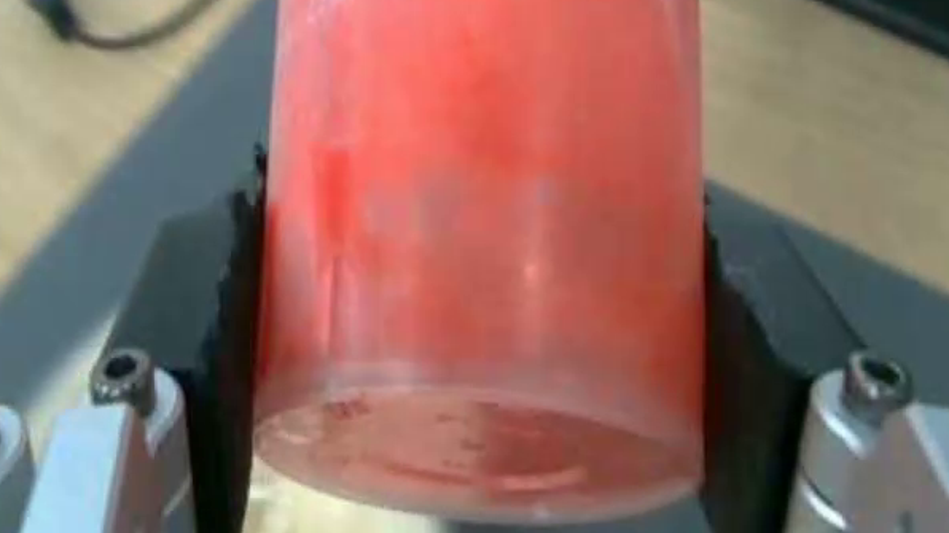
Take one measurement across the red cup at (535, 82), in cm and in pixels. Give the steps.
Actual size: about 5.8 cm
Edges: (276, 82), (698, 82)
Size in pixels = 698 - 276 = 422 px
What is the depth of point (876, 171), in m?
0.31
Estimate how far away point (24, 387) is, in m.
0.33
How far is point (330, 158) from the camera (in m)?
0.10
